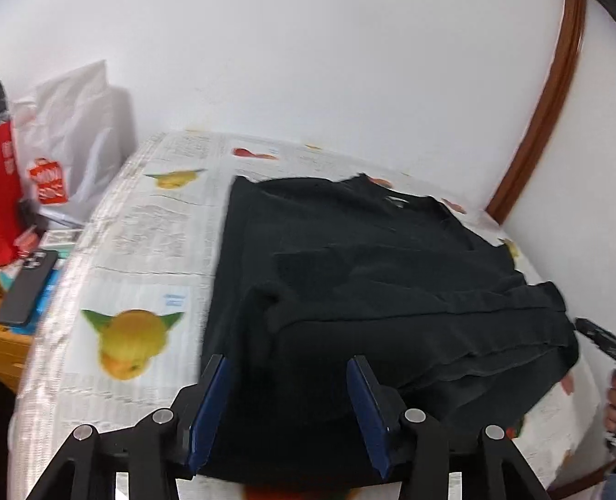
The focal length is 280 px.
For this photo, is the spot at pixel [480, 403] or the spot at pixel [290, 58] closer to the camera? -> spot at pixel [480, 403]
Is it the spot at pixel [200, 241] or the white plastic bag near [72, 139] that's farther from the camera? -> white plastic bag near [72, 139]
Camera-to-spot at pixel [215, 387] range (cm)? A rough figure will do. -> 8
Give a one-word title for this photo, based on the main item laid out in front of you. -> Garment
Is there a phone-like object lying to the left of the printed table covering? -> Yes, there is.
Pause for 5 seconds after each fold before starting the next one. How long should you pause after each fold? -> 5 seconds
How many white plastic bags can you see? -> Just one
Could you estimate how far the fruit-print cloth near [137, 255] is from the camera (cm)? A rough figure will do. -> 24
